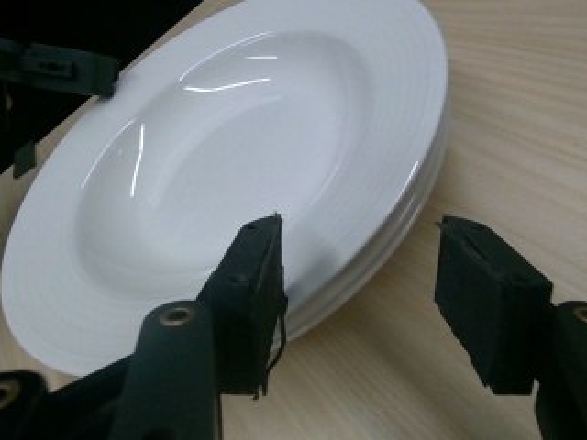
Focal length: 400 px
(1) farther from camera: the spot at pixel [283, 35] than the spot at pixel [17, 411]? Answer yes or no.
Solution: yes
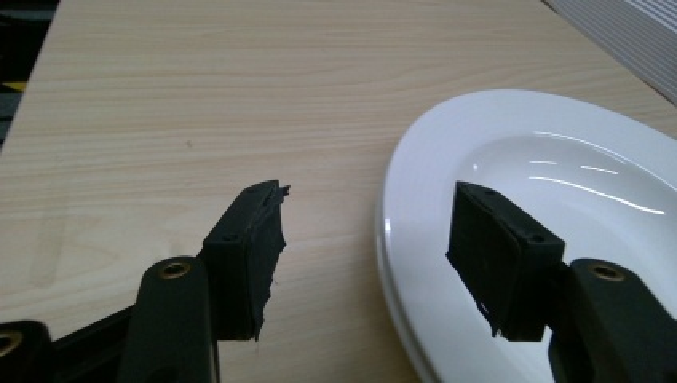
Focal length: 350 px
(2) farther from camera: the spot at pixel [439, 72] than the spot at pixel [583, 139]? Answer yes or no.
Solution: yes
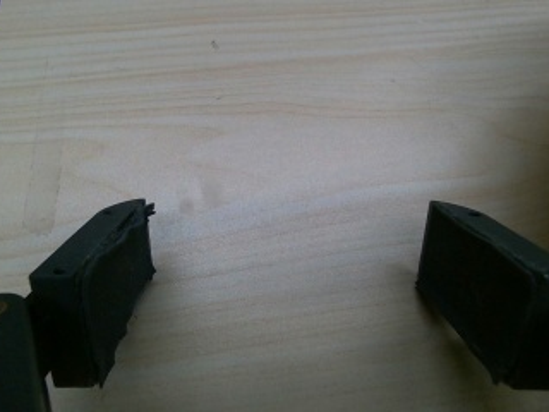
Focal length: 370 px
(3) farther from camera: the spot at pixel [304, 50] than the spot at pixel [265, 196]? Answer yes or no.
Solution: yes
